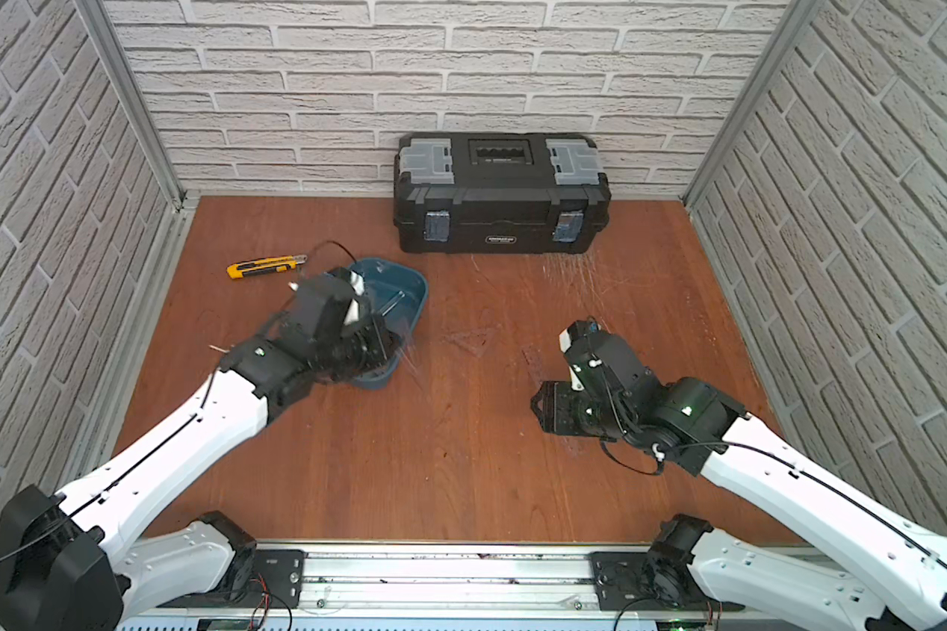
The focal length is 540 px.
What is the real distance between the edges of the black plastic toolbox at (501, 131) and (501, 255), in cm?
24.9
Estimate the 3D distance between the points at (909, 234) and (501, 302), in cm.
60.2
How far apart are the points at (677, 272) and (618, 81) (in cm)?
40.3
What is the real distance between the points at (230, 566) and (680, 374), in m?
0.782
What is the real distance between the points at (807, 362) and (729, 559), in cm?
46.2
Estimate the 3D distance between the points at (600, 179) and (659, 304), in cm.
27.4
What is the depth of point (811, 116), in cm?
90.5
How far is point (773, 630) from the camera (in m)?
0.724
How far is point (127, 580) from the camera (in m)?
0.470
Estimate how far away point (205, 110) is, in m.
1.098
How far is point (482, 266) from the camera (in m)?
1.112
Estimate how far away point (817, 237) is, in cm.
89.1
